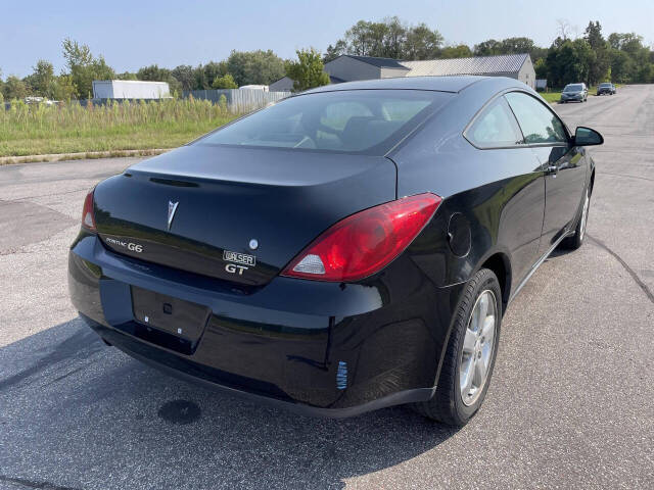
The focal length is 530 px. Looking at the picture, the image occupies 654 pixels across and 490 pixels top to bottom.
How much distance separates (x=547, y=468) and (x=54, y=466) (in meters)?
2.02

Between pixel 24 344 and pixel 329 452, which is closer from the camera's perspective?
pixel 329 452

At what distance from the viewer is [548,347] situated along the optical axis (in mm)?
3238

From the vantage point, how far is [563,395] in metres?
2.72

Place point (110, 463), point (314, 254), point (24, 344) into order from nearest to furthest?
point (314, 254), point (110, 463), point (24, 344)

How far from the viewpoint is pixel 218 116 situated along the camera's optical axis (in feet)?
62.2

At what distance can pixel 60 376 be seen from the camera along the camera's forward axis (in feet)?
9.39

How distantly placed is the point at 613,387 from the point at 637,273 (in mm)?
2172

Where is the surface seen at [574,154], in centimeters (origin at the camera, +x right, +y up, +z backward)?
(194, 71, -416)

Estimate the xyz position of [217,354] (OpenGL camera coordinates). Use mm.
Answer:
(-409, -409, -1980)

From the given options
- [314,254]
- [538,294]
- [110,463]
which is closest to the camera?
[314,254]

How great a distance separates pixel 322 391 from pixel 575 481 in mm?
1114

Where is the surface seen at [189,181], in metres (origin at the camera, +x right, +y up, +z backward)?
(-0.56, 0.26, -2.16)

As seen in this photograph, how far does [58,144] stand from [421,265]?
44.2 feet

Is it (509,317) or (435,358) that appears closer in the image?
(435,358)

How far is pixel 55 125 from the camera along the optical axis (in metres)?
15.9

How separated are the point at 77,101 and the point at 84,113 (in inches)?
37.3

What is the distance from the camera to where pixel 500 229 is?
8.38 ft

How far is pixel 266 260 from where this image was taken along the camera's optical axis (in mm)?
1894

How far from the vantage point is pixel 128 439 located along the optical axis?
236 centimetres

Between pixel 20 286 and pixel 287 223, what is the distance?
10.7ft

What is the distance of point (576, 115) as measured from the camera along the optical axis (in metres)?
29.6

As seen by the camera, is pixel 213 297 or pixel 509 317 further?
pixel 509 317
